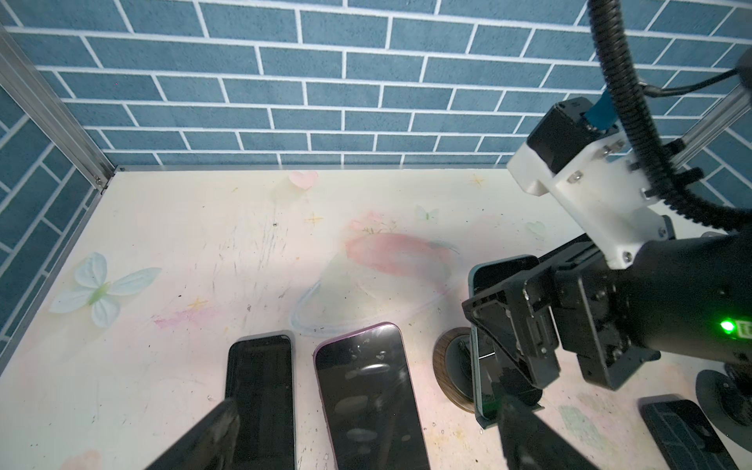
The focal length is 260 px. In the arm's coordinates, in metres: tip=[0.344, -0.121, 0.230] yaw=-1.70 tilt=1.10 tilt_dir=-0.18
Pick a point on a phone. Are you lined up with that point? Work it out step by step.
Phone: at (361, 361)
Going straight down, the gripper lands at: (345, 437)
Offset right in the image: about 0.009 m
Offset up in the image: about 0.045 m
Image right, in the arm's axes = (cos(yaw), sin(yaw)) = (cos(-1.70), sin(-1.70)) = (-0.129, -0.992)
Image up, in the arm's axes = (-sin(yaw), cos(yaw)) = (0.992, -0.129)
Move = offset right * image right + offset up * image up = 0.009 * (-0.129, -0.992) + 0.045 * (0.992, -0.129) = (0.043, -0.015) m
Goal = tip + move = (0.344, -0.121) + (0.043, -0.015) = (0.387, -0.136) m
Distance to move = sqrt(0.043^2 + (-0.015)^2) = 0.046 m
Lined up (within 0.02 m)? 0.046 >= 0.02, so no
